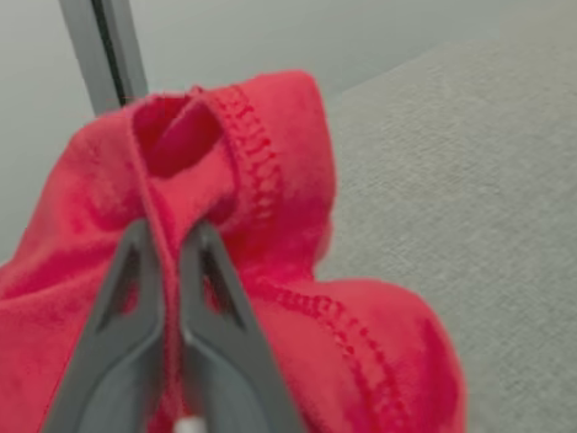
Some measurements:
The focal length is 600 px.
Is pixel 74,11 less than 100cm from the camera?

Yep

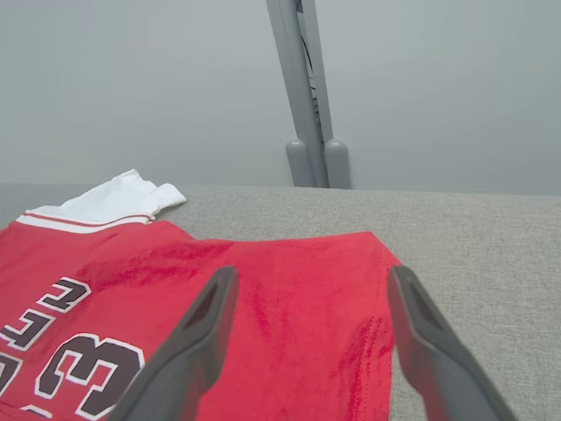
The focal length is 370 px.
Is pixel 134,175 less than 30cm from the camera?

Nope

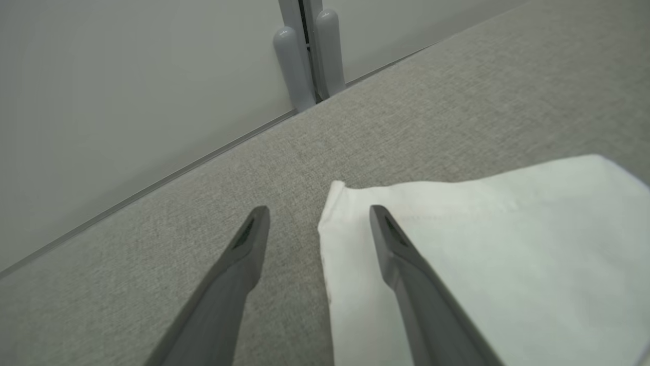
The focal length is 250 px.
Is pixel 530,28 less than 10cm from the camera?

Nope

